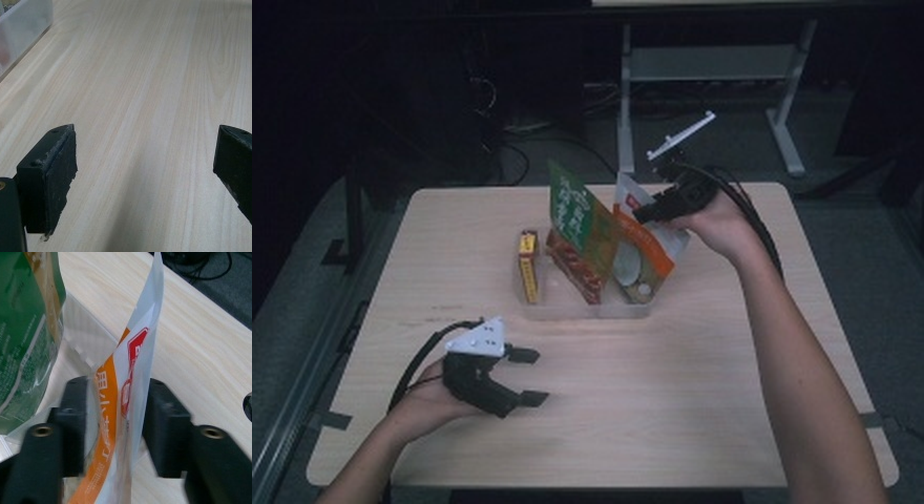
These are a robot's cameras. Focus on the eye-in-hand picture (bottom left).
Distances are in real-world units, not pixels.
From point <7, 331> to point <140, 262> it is 334 mm.
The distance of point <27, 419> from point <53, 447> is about 185 mm.
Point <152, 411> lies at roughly 87 mm from the camera.
